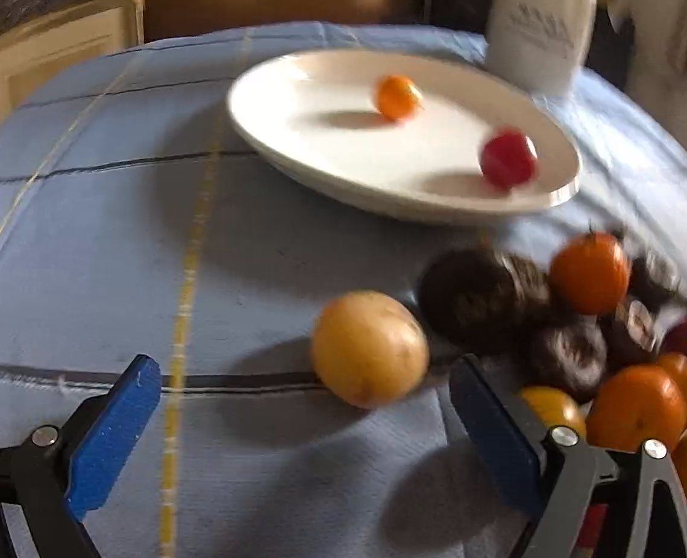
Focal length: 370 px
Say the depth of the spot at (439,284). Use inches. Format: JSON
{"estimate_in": 5.8}
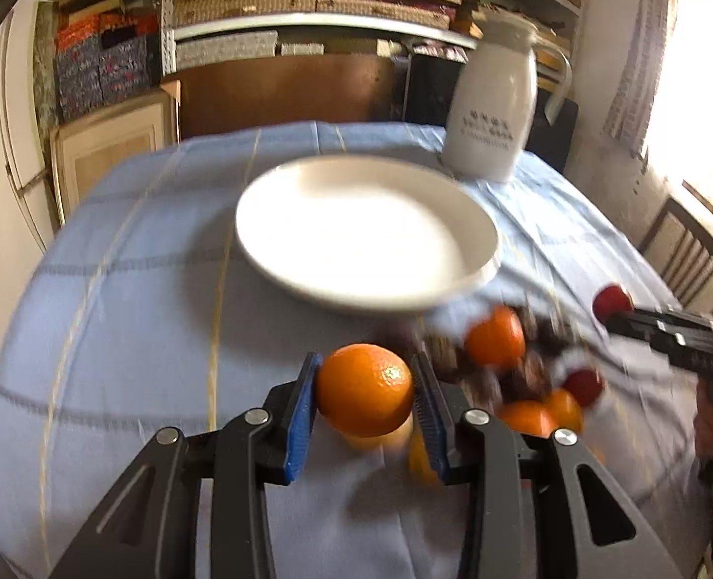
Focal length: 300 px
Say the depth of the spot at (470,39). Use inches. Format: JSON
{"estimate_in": 34.3}
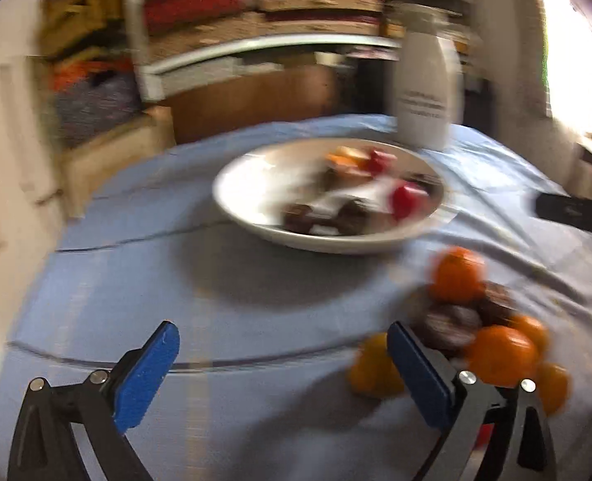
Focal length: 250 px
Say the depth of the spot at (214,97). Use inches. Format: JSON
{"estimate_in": 37.9}
